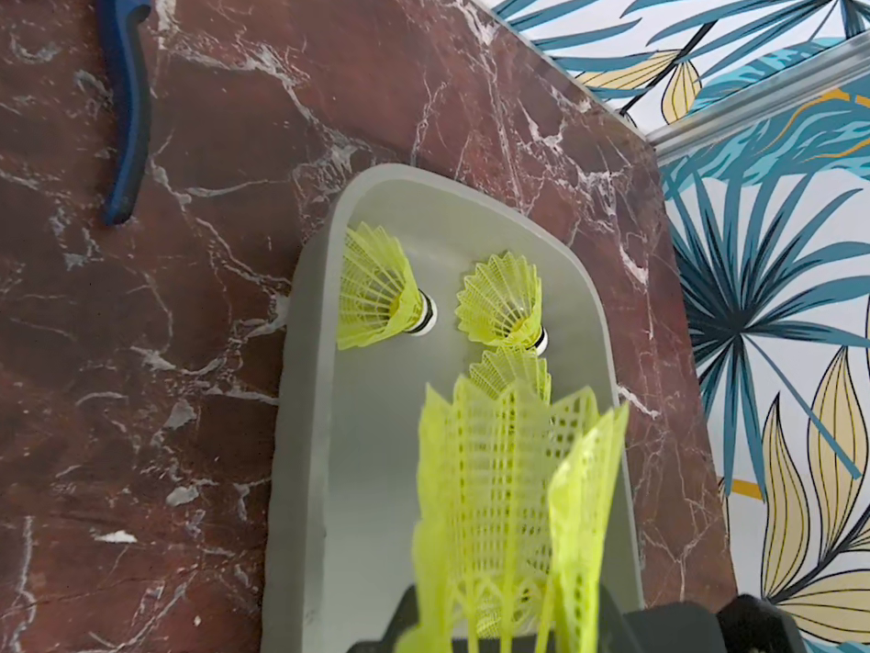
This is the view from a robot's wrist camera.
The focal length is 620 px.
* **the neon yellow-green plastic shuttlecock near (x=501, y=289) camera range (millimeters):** 436
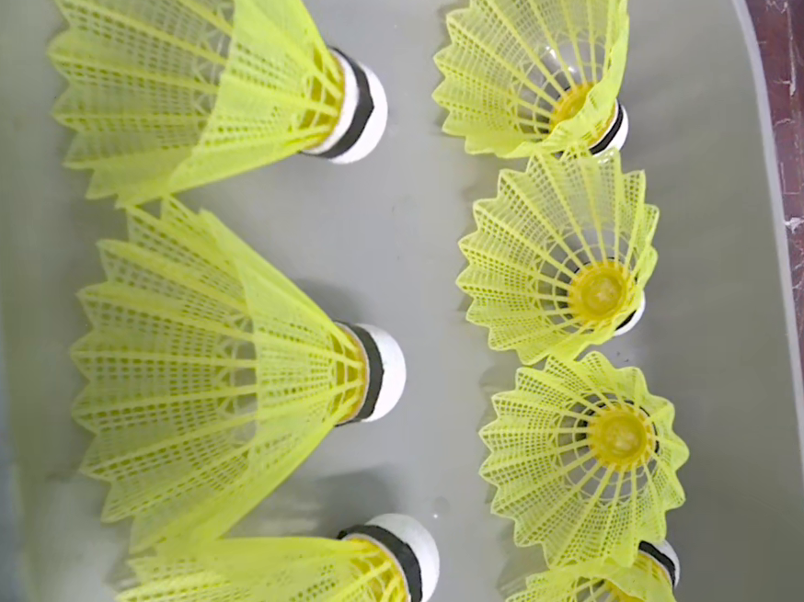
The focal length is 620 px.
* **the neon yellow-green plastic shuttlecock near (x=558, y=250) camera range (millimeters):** 212
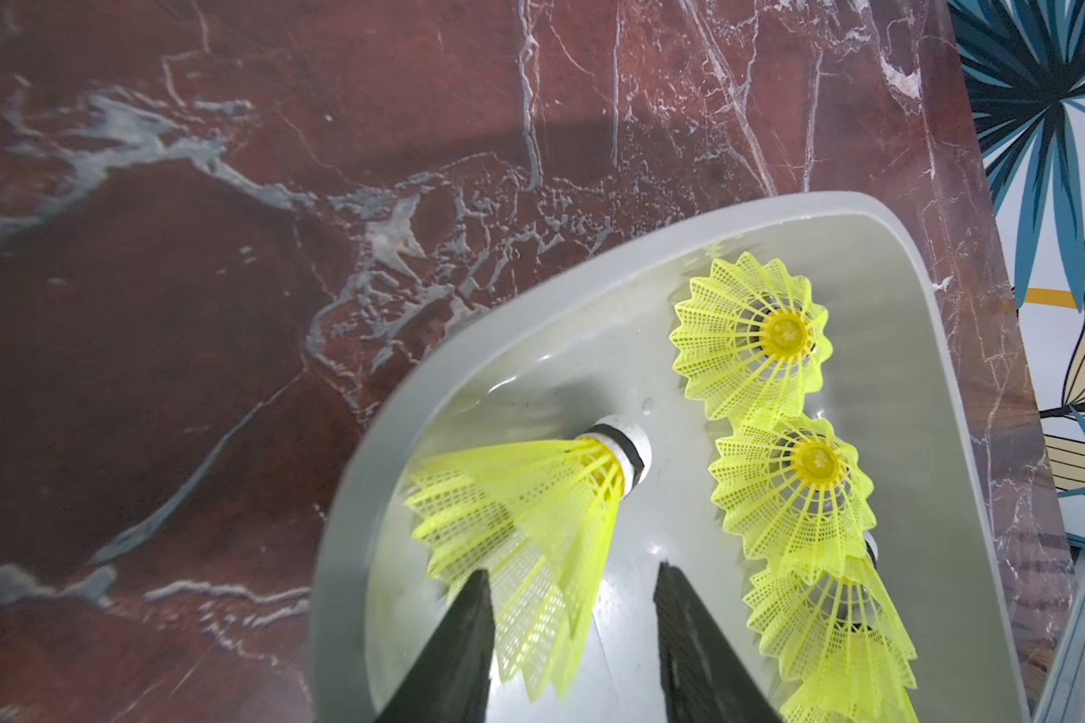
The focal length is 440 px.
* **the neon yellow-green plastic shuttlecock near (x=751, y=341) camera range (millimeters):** 186
